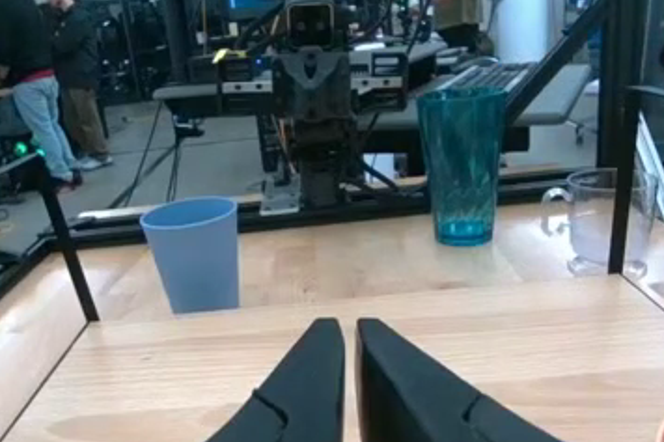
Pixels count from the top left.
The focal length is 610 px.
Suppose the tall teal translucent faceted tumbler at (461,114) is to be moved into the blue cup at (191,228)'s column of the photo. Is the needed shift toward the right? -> No
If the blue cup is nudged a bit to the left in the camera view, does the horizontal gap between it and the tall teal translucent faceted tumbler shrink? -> No
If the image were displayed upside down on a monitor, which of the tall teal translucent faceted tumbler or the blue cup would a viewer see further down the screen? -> The tall teal translucent faceted tumbler
